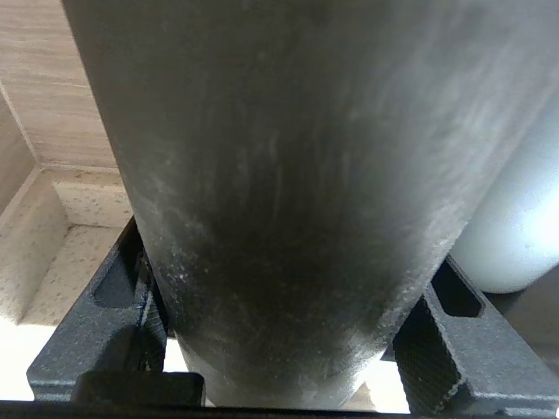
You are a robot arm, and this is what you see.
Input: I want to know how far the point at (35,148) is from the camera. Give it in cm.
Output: 24.5 cm.
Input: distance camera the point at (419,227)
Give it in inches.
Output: 2.4 in.
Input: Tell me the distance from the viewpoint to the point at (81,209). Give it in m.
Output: 0.268 m.
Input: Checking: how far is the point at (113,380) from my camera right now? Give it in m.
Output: 0.068 m.
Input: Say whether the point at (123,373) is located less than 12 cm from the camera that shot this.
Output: Yep.
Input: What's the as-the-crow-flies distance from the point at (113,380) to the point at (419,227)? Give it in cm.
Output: 6.1 cm.
